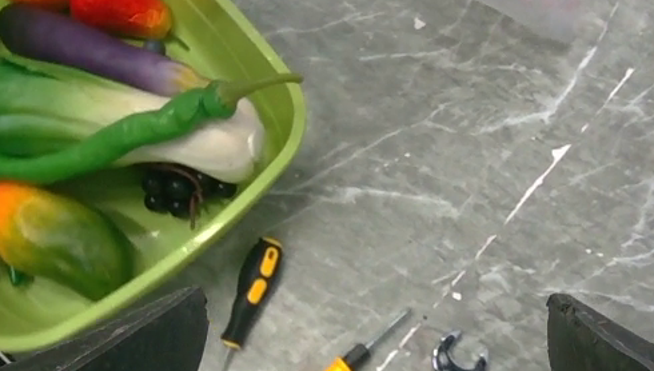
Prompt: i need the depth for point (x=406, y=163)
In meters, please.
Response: 0.496 m

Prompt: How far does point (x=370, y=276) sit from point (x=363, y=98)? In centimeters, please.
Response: 16.2 cm

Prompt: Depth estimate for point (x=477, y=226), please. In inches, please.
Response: 18.7 in

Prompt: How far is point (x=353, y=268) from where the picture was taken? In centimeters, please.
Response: 46.1 cm

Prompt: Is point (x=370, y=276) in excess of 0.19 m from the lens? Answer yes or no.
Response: yes

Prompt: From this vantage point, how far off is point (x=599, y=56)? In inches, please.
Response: 21.2 in

